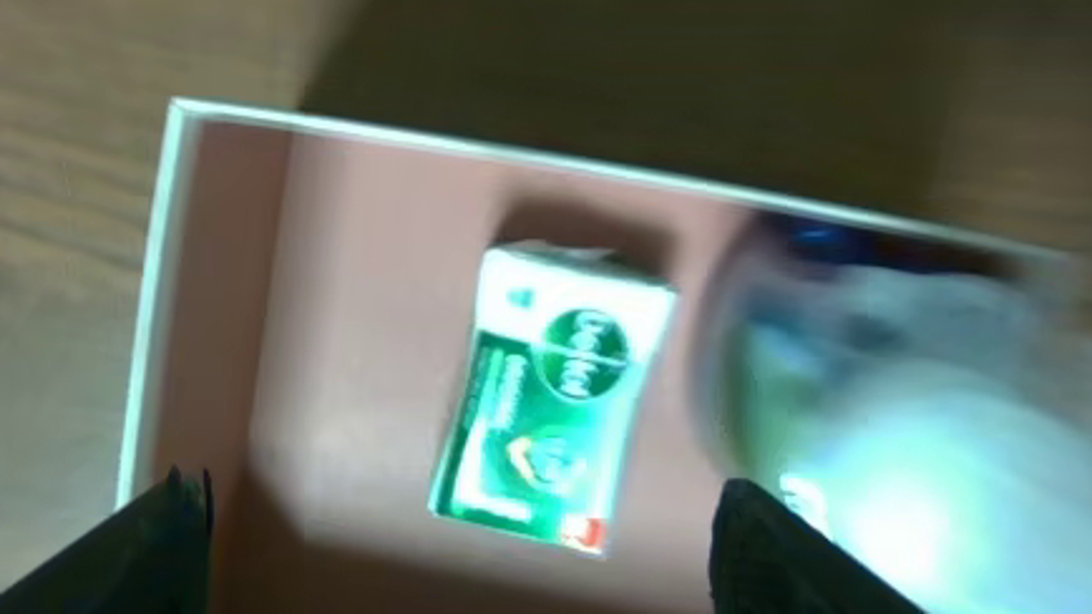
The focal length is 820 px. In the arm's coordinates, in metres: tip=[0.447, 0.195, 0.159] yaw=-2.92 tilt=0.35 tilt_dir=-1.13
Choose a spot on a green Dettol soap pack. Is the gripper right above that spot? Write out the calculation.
Green Dettol soap pack: at (574, 313)
Where the gripper would land: (499, 321)
Error right in the picture ≈ 0.022 m
Error up in the picture ≈ 0.003 m
Picture right, in the arm's axes = (cos(yaw), sin(yaw)) = (cos(-2.92), sin(-2.92)) = (-0.976, -0.220)
Picture up, in the arm's axes = (-sin(yaw), cos(yaw)) = (0.220, -0.976)
Move = error right * picture right + error up * picture up = 0.022 * (-0.976, -0.220) + 0.003 * (0.220, -0.976) = (-0.021, -0.008) m
Target = tip + move = (0.447, 0.195) + (-0.021, -0.008) = (0.426, 0.187) m
Length of the move = sqrt((-0.021)^2 + (-0.008)^2) = 0.022 m
Lined up (within 0.02 m)? 0.022 >= 0.02, so no
